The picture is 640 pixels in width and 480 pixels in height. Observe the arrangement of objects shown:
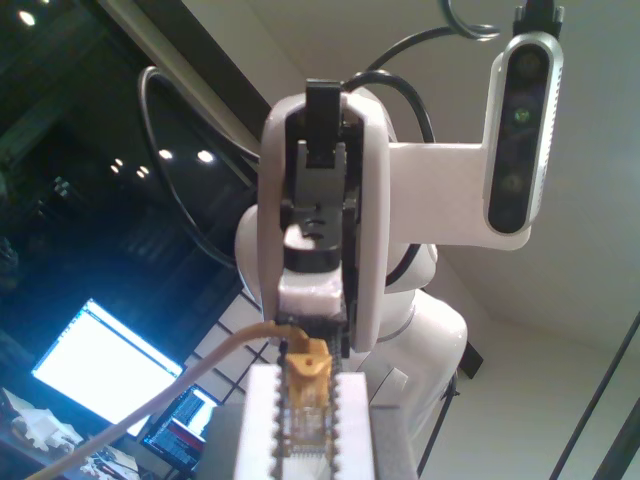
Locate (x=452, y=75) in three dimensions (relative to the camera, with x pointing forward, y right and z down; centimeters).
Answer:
(225.8, 48.4, -62.3)

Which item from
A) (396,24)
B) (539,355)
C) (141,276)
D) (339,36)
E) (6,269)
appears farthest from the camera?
(539,355)

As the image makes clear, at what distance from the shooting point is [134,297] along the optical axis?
295.9 centimetres

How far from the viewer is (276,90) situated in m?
2.770

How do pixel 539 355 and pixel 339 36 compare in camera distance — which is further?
pixel 539 355

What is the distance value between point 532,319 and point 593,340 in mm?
344

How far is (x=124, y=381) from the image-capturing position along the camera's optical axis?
2040mm

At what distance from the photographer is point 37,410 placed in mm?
1775

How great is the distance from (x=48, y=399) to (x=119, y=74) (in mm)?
1602

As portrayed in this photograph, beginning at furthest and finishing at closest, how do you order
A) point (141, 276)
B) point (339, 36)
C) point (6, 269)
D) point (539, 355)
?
point (539, 355)
point (141, 276)
point (6, 269)
point (339, 36)

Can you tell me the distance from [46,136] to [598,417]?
9.249ft

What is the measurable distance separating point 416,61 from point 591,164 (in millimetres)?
741

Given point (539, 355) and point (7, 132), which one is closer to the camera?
point (7, 132)

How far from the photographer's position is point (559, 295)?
9.867ft

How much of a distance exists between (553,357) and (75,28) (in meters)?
2.874

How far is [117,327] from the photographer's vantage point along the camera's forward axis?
80.67 inches

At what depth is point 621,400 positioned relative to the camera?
2.794 metres

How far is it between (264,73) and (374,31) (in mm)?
625

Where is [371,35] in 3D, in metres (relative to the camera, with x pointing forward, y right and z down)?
(2.335, 0.192, -0.796)

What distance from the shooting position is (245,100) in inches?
109.76

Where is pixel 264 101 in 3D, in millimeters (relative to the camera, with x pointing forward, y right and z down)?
(2722, -252, -638)

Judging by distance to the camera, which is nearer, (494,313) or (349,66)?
(349,66)

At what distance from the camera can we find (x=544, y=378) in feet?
10.506
